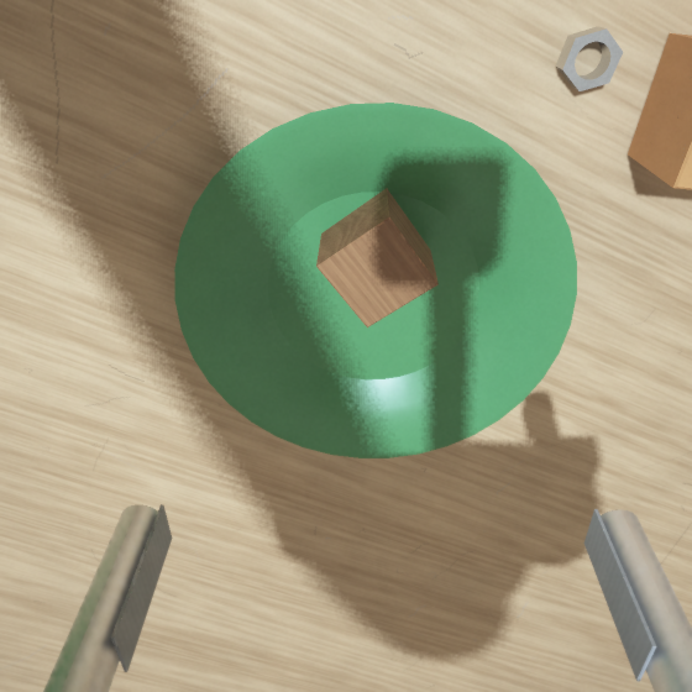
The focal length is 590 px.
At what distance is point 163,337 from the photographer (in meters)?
0.257

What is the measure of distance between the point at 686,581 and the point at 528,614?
0.091 m

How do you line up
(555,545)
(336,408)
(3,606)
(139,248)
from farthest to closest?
(3,606) → (555,545) → (336,408) → (139,248)

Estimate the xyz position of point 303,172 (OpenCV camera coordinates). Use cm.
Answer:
(-1.5, -6.0, 20.4)

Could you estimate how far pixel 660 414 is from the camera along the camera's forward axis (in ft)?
0.895

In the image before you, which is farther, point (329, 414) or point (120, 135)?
point (329, 414)

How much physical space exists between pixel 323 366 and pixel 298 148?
9.7cm

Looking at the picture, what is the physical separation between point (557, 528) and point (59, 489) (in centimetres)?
26.4

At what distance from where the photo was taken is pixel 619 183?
0.215 metres

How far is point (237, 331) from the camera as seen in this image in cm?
24.1

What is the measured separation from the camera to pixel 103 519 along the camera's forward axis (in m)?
0.322

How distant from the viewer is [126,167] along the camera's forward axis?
217 millimetres

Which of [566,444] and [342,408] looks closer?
[342,408]

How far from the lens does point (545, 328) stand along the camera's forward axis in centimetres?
23.0

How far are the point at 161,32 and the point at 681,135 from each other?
0.165m

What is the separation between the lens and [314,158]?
0.200m

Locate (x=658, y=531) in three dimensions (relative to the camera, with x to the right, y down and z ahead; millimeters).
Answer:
(166, 99, 316)

